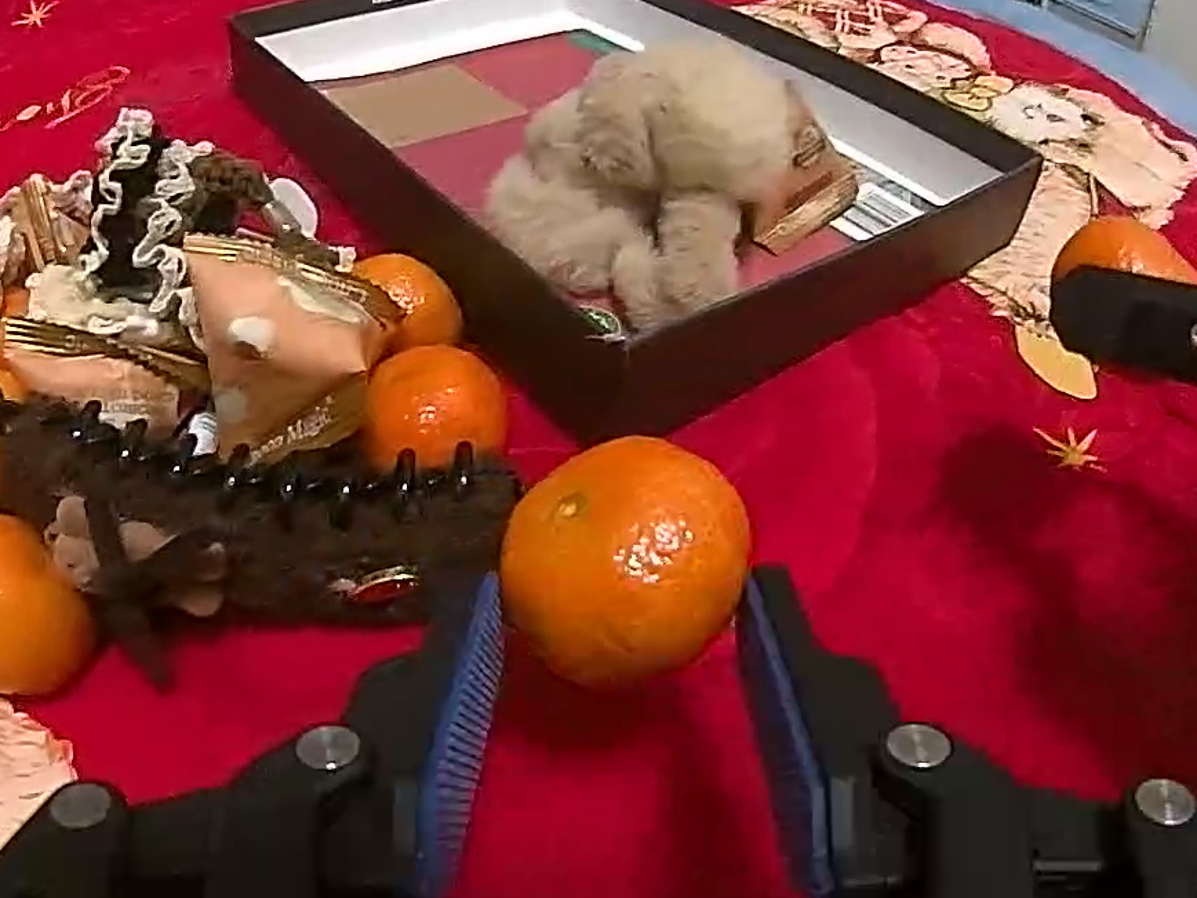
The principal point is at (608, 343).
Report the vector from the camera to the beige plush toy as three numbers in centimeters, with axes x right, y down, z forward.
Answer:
(1.1, -5.3, 23.6)
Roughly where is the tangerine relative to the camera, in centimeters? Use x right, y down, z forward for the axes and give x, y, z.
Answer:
(0.1, 2.6, 11.2)
